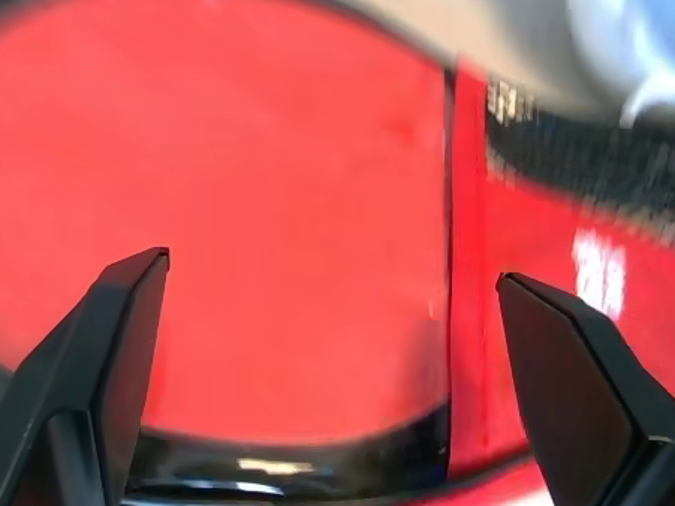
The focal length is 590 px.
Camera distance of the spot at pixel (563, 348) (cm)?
10.3cm
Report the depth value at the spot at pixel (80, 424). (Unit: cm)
7.4cm
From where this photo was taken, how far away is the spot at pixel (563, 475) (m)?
0.099m
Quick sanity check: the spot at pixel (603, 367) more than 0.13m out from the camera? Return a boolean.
False
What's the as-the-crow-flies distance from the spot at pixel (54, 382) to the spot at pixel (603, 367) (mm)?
80mm
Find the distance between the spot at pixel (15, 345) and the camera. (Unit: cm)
13.0cm
